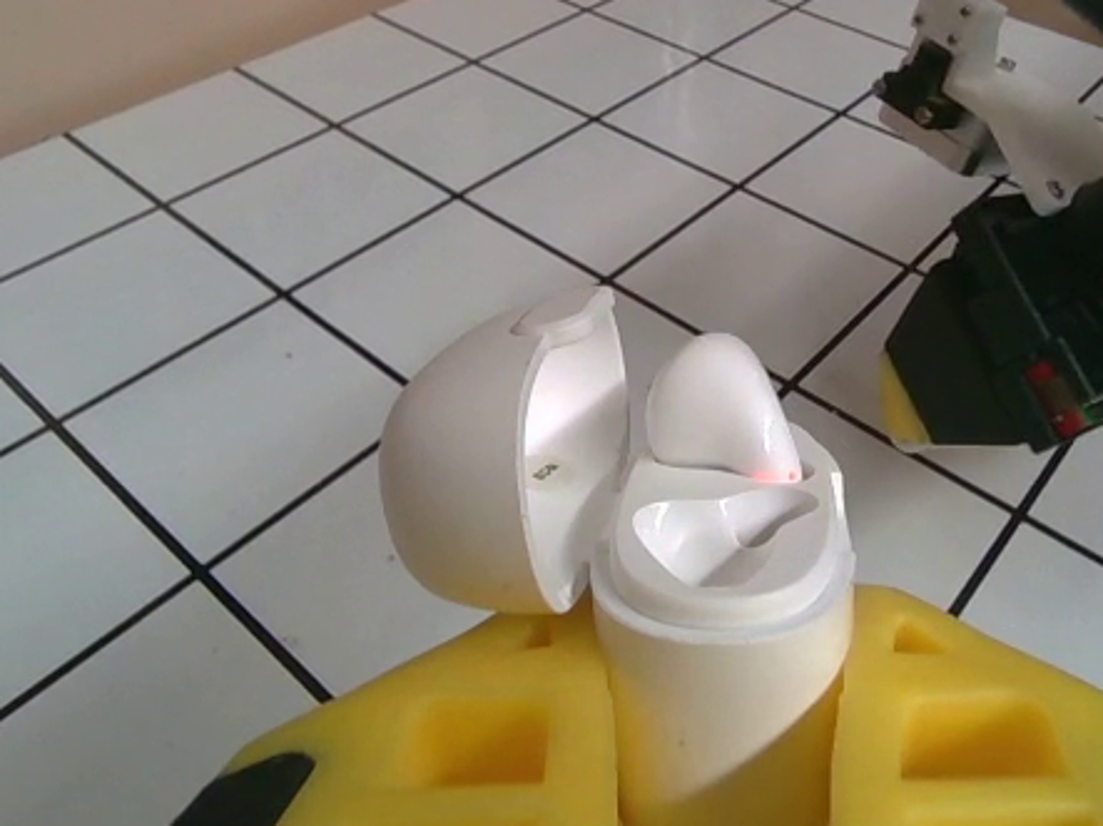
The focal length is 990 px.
Which side of the floor tiles at (x=280, y=200) is the earbud at (x=718, y=406) not on, right or left? Return JSON.
=> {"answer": "left"}
To give the earbud at (x=718, y=406) more sideways clearance from the floor tiles at (x=280, y=200), which way should the earbud at (x=718, y=406) be slid in the image, right or left? Return JSON.
=> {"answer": "right"}
Is it false that the earbud at (x=718, y=406) is closer to the camera than the floor tiles at (x=280, y=200)? Return JSON.
=> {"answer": "no"}
Switching sharp focus from the floor tiles at (x=280, y=200) to the earbud at (x=718, y=406), should the focus distance move farther or nearer? Return JSON.
=> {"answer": "nearer"}
